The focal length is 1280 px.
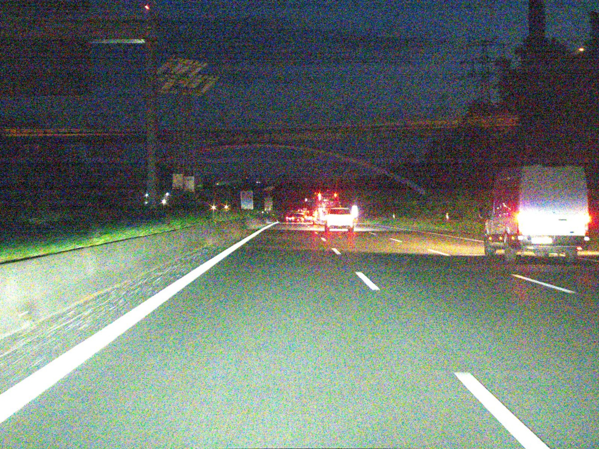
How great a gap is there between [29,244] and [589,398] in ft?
29.4

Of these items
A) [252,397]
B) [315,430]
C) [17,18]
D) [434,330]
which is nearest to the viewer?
[315,430]

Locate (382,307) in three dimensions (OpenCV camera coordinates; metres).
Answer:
(1.23, 1.21, 18.88)

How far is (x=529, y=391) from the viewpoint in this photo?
10.5 m

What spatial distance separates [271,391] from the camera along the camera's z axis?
10385 mm

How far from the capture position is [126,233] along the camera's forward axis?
83.7 feet

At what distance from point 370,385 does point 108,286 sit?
11.3 metres

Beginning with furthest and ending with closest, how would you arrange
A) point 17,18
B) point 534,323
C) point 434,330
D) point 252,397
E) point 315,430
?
point 17,18 → point 534,323 → point 434,330 → point 252,397 → point 315,430

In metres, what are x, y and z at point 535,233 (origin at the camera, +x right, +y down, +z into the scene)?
(6.21, 0.24, 33.78)

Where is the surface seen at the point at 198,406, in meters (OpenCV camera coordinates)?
(-0.76, 1.36, 9.66)

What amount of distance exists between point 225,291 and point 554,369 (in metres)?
10.8

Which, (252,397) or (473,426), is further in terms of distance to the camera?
(252,397)

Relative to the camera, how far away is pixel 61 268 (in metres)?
18.1

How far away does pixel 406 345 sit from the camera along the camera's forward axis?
14.0 metres

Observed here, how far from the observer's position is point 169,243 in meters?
32.6

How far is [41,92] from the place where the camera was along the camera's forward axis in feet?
143

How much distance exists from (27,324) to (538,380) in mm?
6593

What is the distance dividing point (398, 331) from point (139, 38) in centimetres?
2842

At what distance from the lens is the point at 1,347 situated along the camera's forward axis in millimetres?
13326

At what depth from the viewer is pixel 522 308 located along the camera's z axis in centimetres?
1904

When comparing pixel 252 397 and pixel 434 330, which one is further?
pixel 434 330

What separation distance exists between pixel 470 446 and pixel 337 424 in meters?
1.19

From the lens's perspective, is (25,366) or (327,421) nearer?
(327,421)
